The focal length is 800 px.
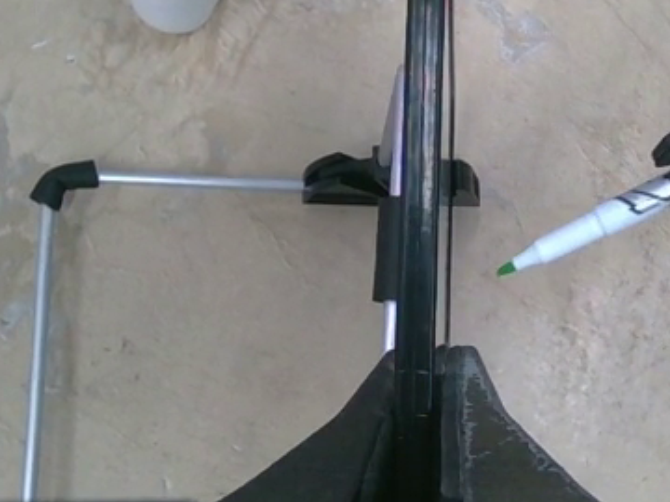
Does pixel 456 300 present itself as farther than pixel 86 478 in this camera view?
Yes

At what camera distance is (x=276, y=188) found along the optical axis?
1.124 feet

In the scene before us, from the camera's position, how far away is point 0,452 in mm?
314

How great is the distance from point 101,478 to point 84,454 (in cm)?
1.1

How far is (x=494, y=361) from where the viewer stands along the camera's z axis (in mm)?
340

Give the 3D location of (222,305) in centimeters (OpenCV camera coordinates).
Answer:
(-4.3, 2.2, 33.2)

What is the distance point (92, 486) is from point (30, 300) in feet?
0.240

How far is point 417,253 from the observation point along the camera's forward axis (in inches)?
4.49

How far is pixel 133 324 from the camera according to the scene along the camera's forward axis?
0.328 m

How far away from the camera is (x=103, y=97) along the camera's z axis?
1.127 feet

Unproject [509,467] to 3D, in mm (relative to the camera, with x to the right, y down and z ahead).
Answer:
(19, 24, 87)

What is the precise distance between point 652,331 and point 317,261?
6.15 inches

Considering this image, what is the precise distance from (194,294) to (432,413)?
0.226 m

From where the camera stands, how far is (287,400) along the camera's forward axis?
1.077 feet

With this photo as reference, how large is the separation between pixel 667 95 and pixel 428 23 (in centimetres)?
30.3

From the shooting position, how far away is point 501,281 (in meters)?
0.348

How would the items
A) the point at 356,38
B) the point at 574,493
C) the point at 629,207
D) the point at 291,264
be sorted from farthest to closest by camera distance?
the point at 356,38
the point at 291,264
the point at 629,207
the point at 574,493

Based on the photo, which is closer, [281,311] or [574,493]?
[574,493]

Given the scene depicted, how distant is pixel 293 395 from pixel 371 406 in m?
0.222

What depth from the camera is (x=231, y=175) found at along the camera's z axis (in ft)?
1.124

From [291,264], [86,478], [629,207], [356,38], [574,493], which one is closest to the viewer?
[574,493]

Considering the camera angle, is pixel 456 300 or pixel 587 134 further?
pixel 587 134

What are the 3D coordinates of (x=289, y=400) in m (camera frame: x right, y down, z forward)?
(-0.017, 0.059, 0.328)
